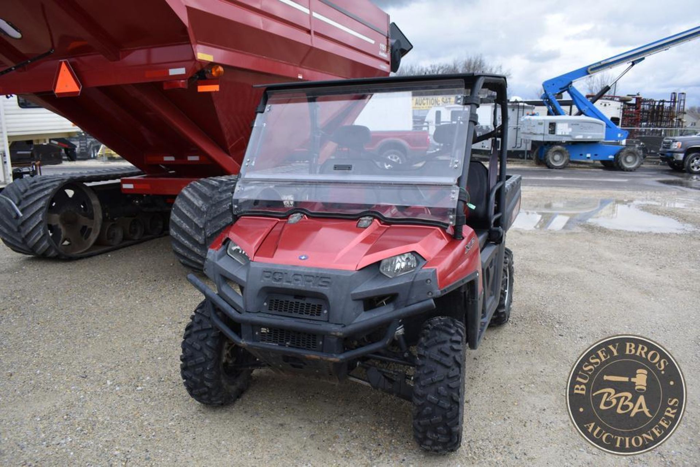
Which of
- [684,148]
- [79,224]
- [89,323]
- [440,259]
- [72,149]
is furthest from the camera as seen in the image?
[72,149]

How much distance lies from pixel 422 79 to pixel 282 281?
4.80ft

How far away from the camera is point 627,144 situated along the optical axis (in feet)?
67.1

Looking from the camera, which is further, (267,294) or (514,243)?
(514,243)

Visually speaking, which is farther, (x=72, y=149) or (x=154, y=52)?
(x=72, y=149)

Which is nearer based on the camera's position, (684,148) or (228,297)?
(228,297)

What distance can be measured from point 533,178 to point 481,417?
13949mm

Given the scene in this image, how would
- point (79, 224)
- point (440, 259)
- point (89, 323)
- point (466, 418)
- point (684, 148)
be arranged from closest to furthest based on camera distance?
point (440, 259)
point (466, 418)
point (89, 323)
point (79, 224)
point (684, 148)

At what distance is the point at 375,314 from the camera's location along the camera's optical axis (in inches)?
102

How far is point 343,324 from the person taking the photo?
2547 millimetres

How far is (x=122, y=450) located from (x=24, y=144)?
11.4m

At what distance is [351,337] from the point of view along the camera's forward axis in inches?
105

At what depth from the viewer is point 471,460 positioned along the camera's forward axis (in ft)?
9.21

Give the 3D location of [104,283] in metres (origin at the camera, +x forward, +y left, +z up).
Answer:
(5.63, 2.57, -0.53)

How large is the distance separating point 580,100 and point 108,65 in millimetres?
19075

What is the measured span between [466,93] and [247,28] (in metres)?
2.75

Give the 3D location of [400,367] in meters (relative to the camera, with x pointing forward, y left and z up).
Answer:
(3.79, -0.36, -0.95)

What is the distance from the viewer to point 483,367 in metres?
3.82

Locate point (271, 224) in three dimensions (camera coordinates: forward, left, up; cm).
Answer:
(313, 46, 6)

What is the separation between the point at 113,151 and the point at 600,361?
5.87 metres

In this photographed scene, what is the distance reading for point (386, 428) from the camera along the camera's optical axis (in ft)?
10.1

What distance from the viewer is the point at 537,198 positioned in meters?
11.9

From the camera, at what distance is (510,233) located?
8164mm
